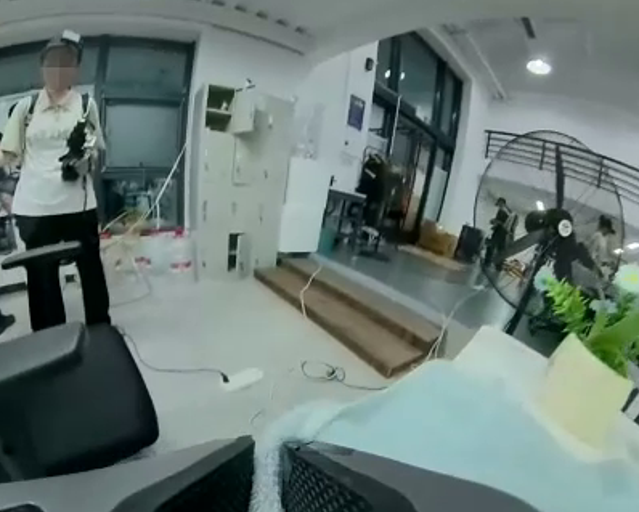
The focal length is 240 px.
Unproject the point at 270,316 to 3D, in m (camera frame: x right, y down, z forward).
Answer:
(-0.365, 0.455, 1.765)

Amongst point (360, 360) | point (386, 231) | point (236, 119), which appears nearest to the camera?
point (360, 360)

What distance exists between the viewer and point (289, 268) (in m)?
2.598

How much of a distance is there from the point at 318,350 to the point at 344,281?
94.9 centimetres

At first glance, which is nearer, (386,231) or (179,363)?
(179,363)

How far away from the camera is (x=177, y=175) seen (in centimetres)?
239.3

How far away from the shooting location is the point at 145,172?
2.206m

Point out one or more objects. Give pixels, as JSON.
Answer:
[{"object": "person", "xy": [61, 180]}, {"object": "towel", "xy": [509, 453]}]

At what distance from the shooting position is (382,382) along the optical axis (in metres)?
1.270

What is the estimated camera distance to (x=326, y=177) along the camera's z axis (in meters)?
2.804

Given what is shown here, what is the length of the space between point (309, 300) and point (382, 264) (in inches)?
54.32

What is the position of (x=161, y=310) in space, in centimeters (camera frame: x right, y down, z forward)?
(-117.9, 36.4, 153.9)

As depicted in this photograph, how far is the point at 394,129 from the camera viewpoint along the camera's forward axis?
4.272 m

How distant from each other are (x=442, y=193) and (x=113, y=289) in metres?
6.697

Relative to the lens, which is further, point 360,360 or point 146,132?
point 146,132

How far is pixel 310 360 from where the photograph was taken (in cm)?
135.0

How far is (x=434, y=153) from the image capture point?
535.0cm

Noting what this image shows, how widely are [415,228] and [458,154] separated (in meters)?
2.285
